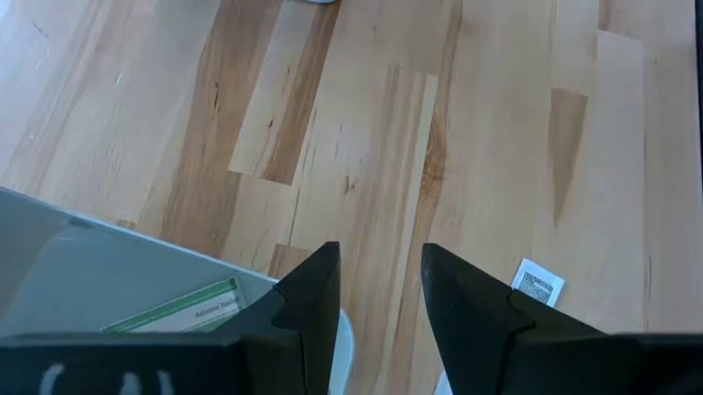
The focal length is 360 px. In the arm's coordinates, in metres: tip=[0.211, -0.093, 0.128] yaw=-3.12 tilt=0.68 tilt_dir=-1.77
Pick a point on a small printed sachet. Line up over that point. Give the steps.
Small printed sachet: at (536, 286)
Spot straight below the gripper: (336, 288)
Offset right in the picture ≈ 0.138 m
Offset up in the picture ≈ 0.002 m
Picture right, in the arm's axes = (cos(yaw), sin(yaw)) = (cos(-3.12), sin(-3.12)) = (-1.000, -0.022)
Picture up, in the arm's axes = (-sin(yaw), cos(yaw)) = (0.022, -1.000)
Move = offset right * picture right + offset up * picture up = 0.138 * (-1.000, -0.022) + 0.002 * (0.022, -1.000) = (-0.138, -0.005) m
Goal = tip + move = (0.211, -0.093) + (-0.138, -0.005) = (0.073, -0.098) m
Distance to move = sqrt((-0.138)^2 + (-0.005)^2) = 0.138 m
Lined up to begin with (within 0.02 m)? 0.138 >= 0.02, so no
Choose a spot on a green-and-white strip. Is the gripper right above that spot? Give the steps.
Green-and-white strip: at (180, 313)
Spot straight below the gripper: (336, 288)
Offset right in the picture ≈ -0.093 m
Offset up in the picture ≈ -0.015 m
Picture right, in the arm's axes = (cos(yaw), sin(yaw)) = (cos(-3.12), sin(-3.12)) = (-1.000, -0.022)
Picture up, in the arm's axes = (-sin(yaw), cos(yaw)) = (0.022, -1.000)
Move = offset right * picture right + offset up * picture up = -0.093 * (-1.000, -0.022) + (-0.015) * (0.022, -1.000) = (0.093, 0.017) m
Goal = tip + move = (0.211, -0.093) + (0.093, 0.017) = (0.304, -0.076) m
Distance to move = sqrt(0.093^2 + 0.017^2) = 0.095 m
Lined up (within 0.02 m)? 0.095 >= 0.02, so no
